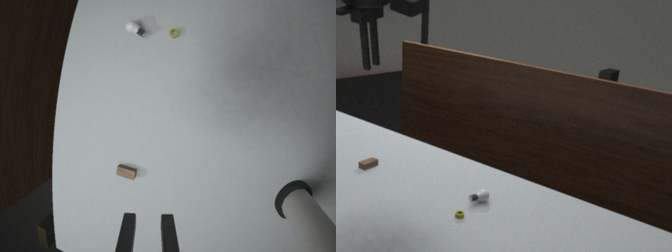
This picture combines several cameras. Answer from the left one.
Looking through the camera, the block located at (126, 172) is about 37.6 centimetres away.
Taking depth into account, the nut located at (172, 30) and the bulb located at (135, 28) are 6.4 centimetres apart.
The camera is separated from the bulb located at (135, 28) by 31.0 centimetres.
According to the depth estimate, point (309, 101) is 31.2 centimetres from the camera.
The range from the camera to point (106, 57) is 34.8 centimetres.
